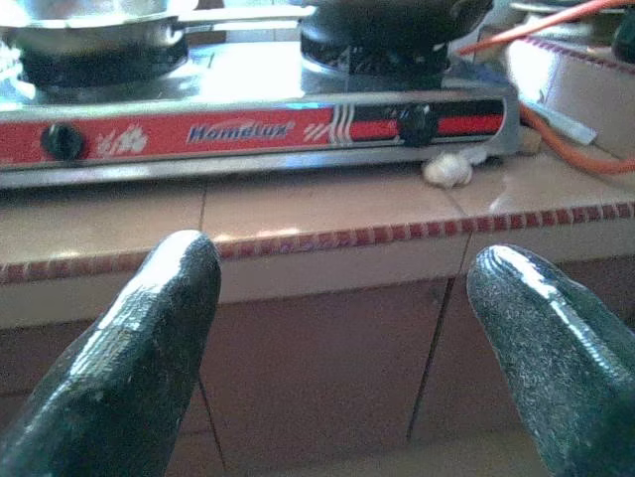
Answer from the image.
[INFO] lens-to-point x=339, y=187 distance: 0.461 m
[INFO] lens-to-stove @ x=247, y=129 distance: 0.432 m
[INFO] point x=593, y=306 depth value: 0.070 m
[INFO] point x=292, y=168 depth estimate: 0.448 m
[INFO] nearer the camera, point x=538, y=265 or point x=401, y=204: point x=538, y=265
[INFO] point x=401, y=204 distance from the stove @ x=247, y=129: 0.184 m
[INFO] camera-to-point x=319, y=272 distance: 0.409 m
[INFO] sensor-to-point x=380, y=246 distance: 0.404 m
